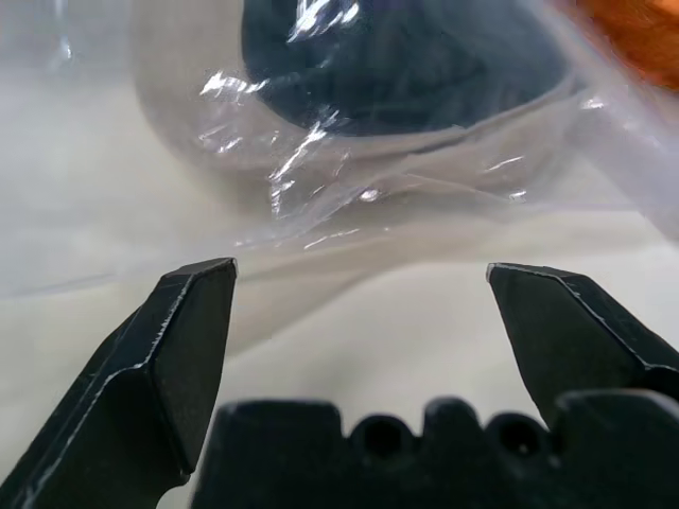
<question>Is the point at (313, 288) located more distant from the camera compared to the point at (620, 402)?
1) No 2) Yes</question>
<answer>2</answer>
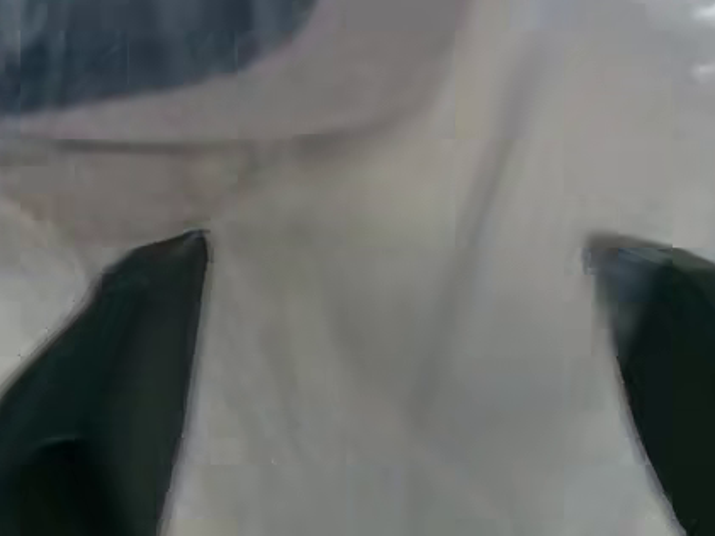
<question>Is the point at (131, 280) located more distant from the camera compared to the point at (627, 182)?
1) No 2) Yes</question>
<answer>1</answer>
